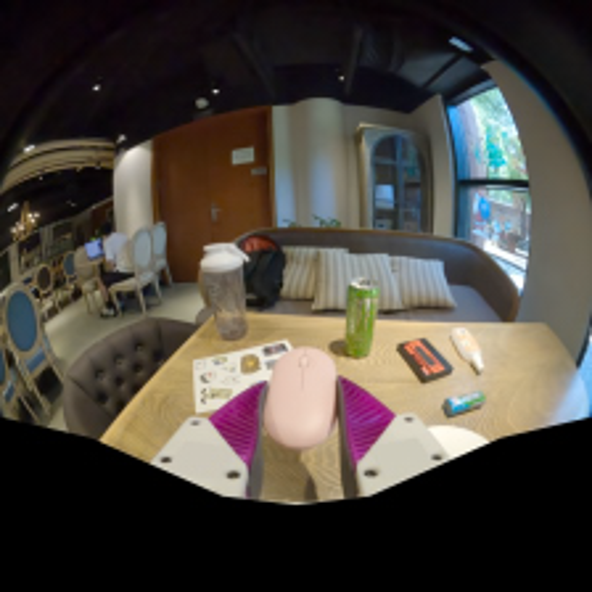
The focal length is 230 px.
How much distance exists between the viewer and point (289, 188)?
2736 mm

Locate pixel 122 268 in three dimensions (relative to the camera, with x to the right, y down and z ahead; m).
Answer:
(-1.958, -0.308, 2.045)

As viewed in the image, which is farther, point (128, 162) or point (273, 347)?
point (128, 162)

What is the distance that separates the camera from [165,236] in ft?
9.122

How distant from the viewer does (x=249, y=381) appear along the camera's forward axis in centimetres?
39.5

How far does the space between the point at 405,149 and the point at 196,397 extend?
2.838m

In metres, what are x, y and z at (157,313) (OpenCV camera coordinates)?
(-1.653, 0.209, 2.387)

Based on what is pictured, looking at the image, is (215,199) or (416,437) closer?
(416,437)

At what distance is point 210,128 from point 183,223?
1537mm

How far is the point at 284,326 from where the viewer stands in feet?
1.880

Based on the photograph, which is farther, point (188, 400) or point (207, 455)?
point (188, 400)

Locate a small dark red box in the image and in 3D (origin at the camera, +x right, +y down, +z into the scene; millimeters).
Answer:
(424, 358), at (252, 123, 395)

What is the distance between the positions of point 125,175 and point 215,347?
3.795 meters

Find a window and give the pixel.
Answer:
(492, 165)

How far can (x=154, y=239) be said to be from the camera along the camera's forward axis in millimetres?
2466

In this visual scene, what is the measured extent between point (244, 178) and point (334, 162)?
1226mm

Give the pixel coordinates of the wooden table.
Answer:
(516, 366)

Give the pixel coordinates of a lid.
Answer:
(223, 257)

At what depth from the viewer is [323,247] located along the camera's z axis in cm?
149.8

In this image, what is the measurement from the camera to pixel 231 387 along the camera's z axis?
1.251 feet

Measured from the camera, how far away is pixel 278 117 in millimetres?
2394

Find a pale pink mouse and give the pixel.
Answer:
(299, 405)

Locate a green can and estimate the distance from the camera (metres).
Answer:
(360, 318), 0.410 metres
